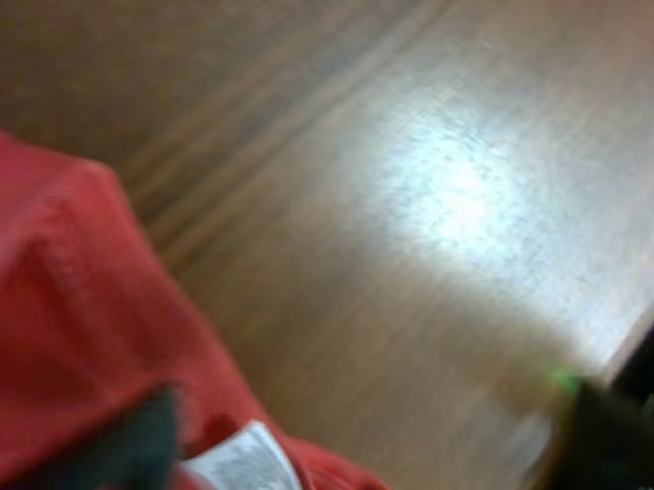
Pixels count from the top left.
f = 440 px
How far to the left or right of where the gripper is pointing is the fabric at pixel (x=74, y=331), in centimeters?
8.9 cm left, roughly.
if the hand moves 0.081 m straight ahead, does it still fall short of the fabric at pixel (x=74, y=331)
No.
